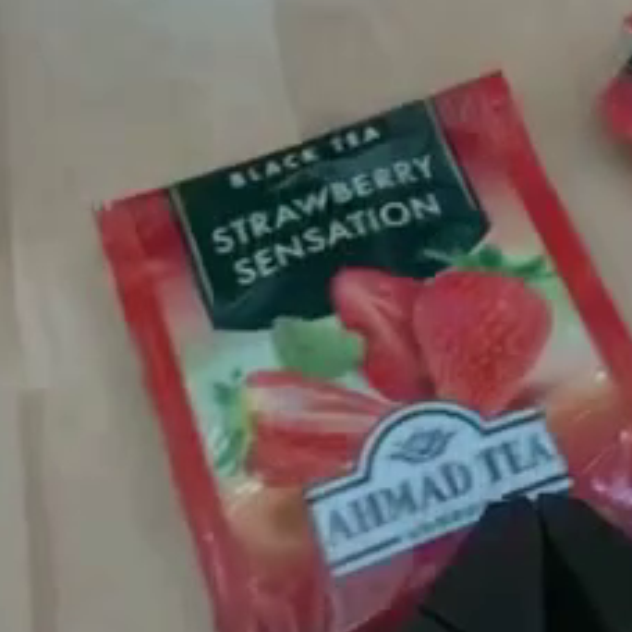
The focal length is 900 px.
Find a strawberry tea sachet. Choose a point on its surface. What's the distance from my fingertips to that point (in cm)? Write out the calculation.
Where the fingertips would meet: pixel (526, 520), depth ≈ 11.0 cm
Strawberry tea sachet: pixel (400, 378), depth ≈ 12.1 cm
Forward = object depth - fingertip depth = 12.1 - 11.0 = 1.1 cm
Right of the fingertips ≈ -1.6 cm
Down from the fingertips ≈ -1.7 cm
Total distance = √(forward² + right² + down²) = √(1.1² + (-1.6)² + (-1.7)²) = 2.6 cm
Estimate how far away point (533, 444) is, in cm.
11.5
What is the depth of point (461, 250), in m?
0.128
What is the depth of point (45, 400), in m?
0.128
